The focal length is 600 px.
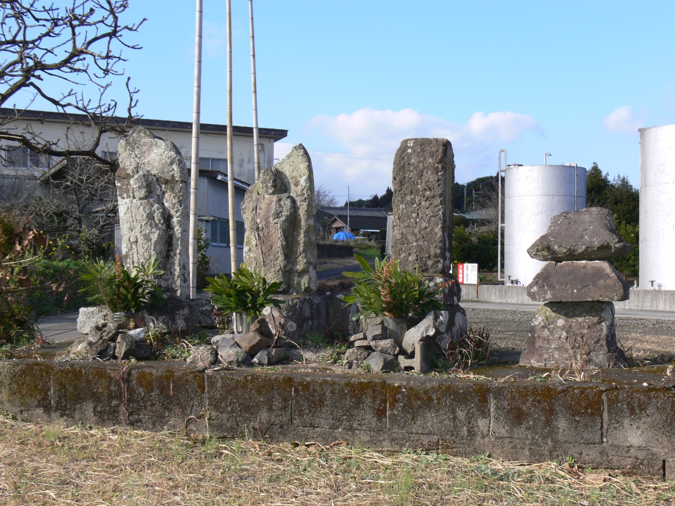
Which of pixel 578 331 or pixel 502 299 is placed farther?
pixel 502 299

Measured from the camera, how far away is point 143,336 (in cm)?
564

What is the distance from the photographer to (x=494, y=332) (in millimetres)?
8867

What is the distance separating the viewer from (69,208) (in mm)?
17094

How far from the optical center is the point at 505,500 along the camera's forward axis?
365 cm

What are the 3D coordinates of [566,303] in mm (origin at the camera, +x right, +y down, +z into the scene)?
(1893, 414, 4996)

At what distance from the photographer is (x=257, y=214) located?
247 inches

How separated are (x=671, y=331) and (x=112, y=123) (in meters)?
19.7

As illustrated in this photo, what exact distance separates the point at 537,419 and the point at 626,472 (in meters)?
0.65

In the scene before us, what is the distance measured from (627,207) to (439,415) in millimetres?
26554

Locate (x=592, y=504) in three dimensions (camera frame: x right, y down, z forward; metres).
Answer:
(1.52, 1.50, 3.60)

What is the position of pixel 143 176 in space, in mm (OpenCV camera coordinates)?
(-2023, -800, 6312)

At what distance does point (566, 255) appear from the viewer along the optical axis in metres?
4.96

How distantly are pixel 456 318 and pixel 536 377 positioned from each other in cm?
138

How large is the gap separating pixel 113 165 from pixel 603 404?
8.69 meters

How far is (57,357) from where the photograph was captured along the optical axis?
5.41 meters

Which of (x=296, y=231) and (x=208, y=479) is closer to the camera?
(x=208, y=479)

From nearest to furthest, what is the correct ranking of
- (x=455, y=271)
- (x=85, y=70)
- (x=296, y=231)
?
(x=296, y=231), (x=85, y=70), (x=455, y=271)

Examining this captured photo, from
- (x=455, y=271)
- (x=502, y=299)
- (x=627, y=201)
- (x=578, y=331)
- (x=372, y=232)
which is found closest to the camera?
(x=578, y=331)

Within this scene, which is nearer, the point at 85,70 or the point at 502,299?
the point at 85,70

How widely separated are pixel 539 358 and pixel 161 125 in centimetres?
2064

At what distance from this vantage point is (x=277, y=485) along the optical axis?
12.8ft

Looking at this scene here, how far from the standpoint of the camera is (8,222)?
6.66m
